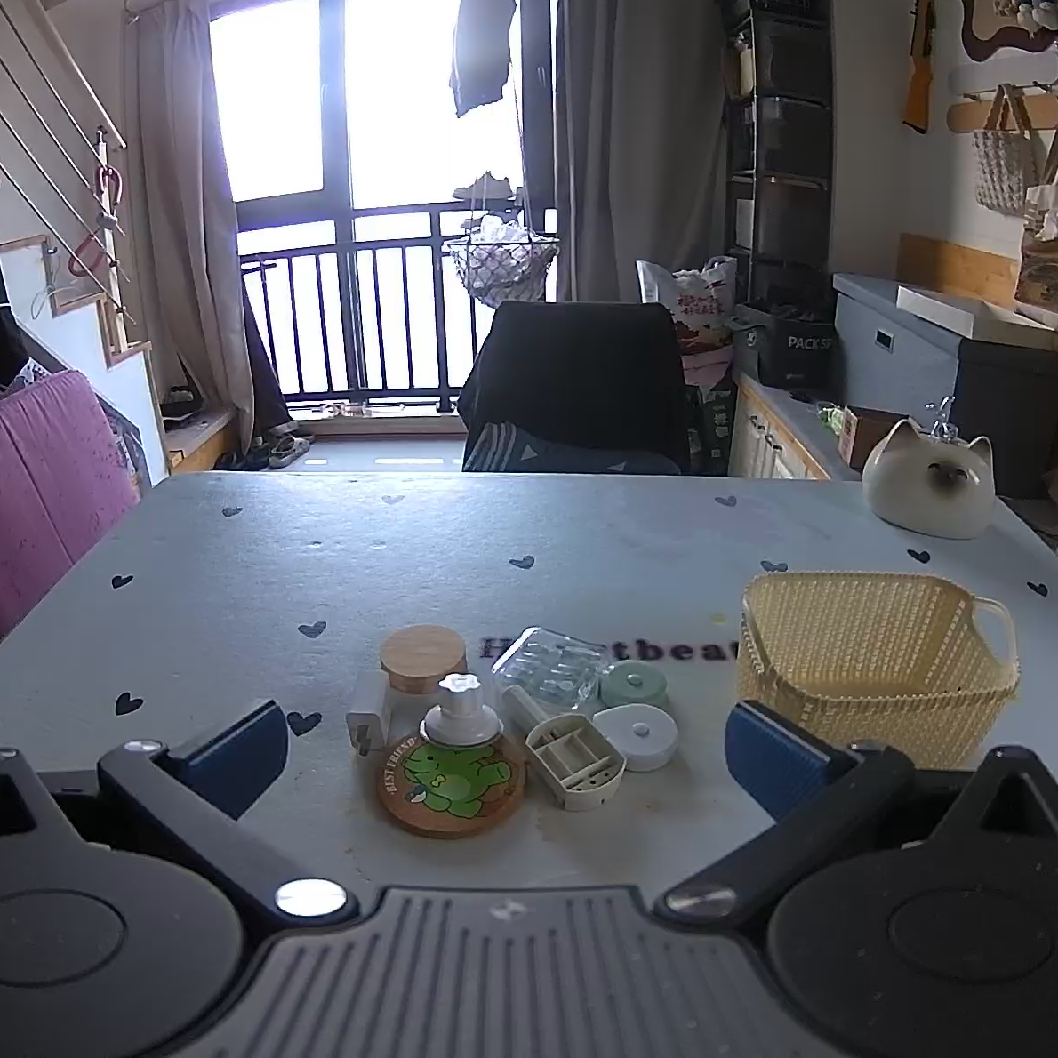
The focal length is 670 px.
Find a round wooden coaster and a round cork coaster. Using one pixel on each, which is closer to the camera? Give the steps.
Round wooden coaster: at (436, 790), depth ≈ 39.3 cm
Round cork coaster: at (420, 654), depth ≈ 50.0 cm
Depths: 39.3 < 50.0
Closer: round wooden coaster
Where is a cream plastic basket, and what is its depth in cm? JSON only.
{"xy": [885, 658], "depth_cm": 45.6}
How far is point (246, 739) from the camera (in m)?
0.117
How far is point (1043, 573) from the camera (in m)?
0.587
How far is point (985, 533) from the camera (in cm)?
66.9
